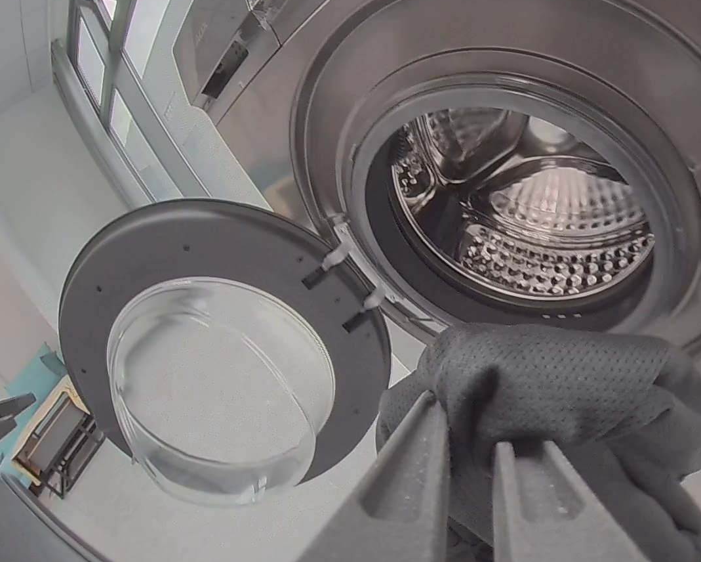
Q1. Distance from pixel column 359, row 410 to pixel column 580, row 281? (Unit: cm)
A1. 35.6 centimeters

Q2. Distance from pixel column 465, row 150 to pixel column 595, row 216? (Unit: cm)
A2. 26.0 centimeters

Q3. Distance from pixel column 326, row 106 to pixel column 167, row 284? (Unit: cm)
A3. 27.2 centimeters

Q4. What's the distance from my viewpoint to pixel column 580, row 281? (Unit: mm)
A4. 376 millimeters

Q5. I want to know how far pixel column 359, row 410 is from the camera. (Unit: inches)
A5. 19.7 inches

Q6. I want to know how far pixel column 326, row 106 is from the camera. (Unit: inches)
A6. 11.3 inches

